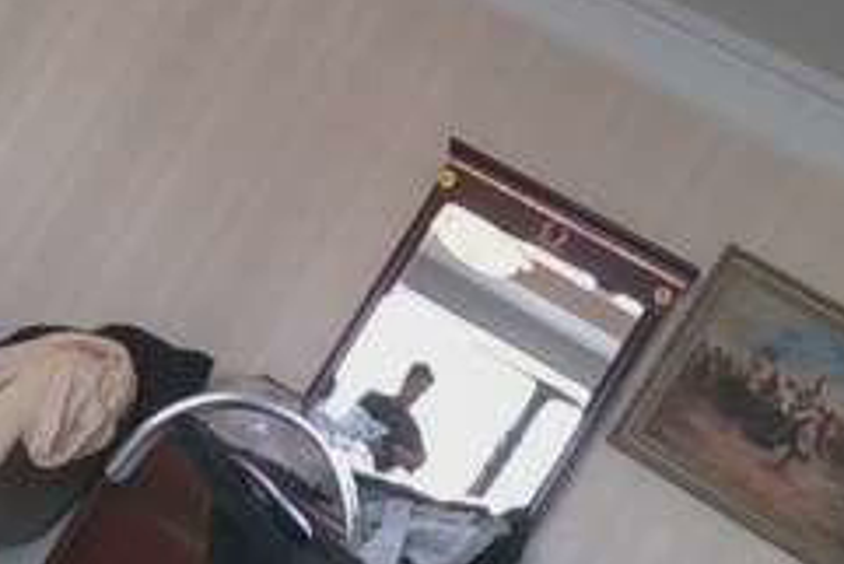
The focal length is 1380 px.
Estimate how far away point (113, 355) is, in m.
3.235
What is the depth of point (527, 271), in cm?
368.6
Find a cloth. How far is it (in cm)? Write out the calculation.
Pixel: (57, 390)
Edge pixels: (20, 345), (50, 468)
Span in the image = sqrt((50 - 20)^2 + (468 - 345)^2) = 127 px
True span ≈ 30.5 cm
Depth = focal length * true span / span in the image = 1380 * 30.5 / 127 = 331.4 cm
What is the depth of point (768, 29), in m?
3.529
